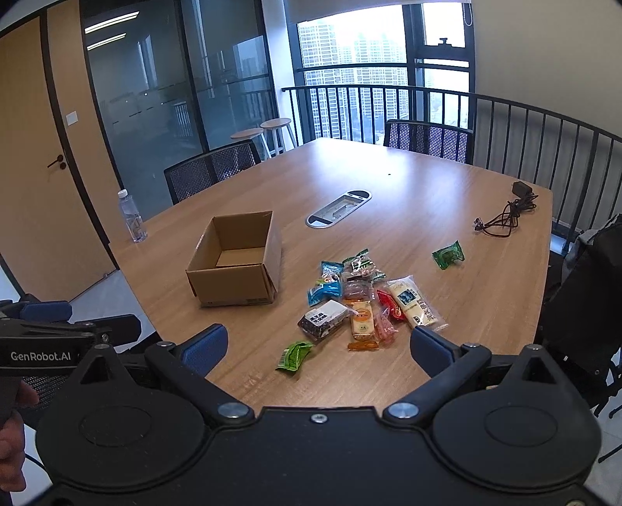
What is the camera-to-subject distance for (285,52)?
2.32 metres

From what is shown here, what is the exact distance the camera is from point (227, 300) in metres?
0.53

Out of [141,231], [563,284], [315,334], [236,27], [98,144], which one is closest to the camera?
[315,334]

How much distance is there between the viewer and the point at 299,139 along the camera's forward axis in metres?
2.74

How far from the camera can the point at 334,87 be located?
211.7cm

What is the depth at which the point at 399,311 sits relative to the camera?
0.48 metres

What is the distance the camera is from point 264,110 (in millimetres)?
2563

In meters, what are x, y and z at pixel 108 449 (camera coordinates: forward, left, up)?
(0.035, 0.040, -0.037)

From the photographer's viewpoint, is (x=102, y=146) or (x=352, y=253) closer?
(x=352, y=253)

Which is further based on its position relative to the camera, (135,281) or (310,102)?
(310,102)

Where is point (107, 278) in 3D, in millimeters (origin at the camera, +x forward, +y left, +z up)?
(1932, 1739, -163)

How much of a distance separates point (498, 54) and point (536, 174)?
0.80 m

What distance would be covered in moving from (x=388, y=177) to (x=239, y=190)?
0.54m

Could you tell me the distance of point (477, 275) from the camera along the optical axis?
0.54 metres

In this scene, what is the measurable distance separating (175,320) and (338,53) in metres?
2.54

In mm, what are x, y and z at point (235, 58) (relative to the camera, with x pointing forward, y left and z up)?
(2085, 747, 1785)

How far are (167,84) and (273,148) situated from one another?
111.7cm

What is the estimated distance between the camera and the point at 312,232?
0.74m

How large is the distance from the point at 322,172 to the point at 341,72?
1.76 m

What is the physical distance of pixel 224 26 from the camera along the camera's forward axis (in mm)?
1849

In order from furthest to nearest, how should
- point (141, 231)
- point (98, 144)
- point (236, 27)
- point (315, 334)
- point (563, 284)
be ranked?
point (236, 27), point (98, 144), point (141, 231), point (563, 284), point (315, 334)

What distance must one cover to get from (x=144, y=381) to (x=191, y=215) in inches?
36.89
